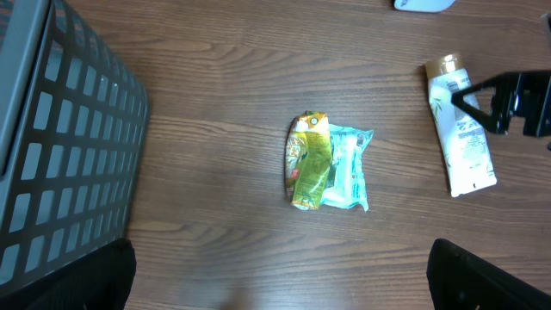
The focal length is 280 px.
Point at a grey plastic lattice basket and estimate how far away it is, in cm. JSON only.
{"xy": [75, 107], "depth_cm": 23.0}
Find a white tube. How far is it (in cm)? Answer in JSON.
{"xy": [471, 175], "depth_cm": 42.0}
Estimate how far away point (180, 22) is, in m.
0.441
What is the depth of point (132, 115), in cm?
35.3
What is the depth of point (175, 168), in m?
0.431
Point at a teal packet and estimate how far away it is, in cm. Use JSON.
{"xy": [345, 193], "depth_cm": 40.1}
